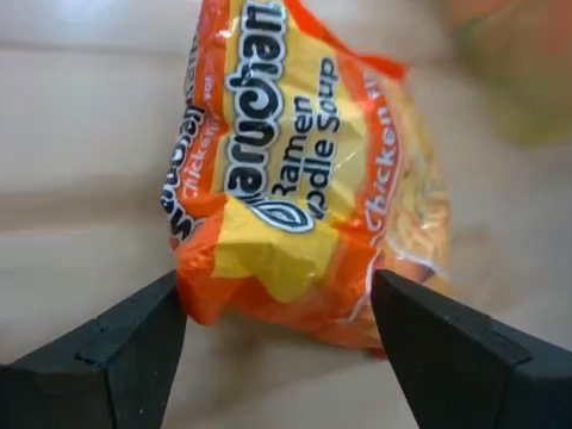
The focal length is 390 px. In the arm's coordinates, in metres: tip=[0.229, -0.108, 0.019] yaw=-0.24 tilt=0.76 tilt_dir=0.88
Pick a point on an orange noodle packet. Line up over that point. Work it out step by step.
Orange noodle packet: at (305, 200)
Where the gripper would land: (282, 285)
Gap right in the picture ≈ 0.001 m
Gap up in the picture ≈ 0.021 m
Picture right, in the arm's axes = (cos(yaw), sin(yaw)) = (cos(-0.24), sin(-0.24)) = (0.971, -0.238)
Picture up, in the arm's axes = (-sin(yaw), cos(yaw)) = (0.238, 0.971)
Move = gap right × picture right + gap up × picture up = 0.001 × (0.971, -0.238) + 0.021 × (0.238, 0.971) = (0.006, 0.020) m
New position = tip + move = (0.229, -0.108) + (0.006, 0.020) = (0.235, -0.088) m
Distance to move = √(0.006² + 0.020²) = 0.021 m
Already lined up (within 0.02 m)? 0.021 ≥ 0.02, so no
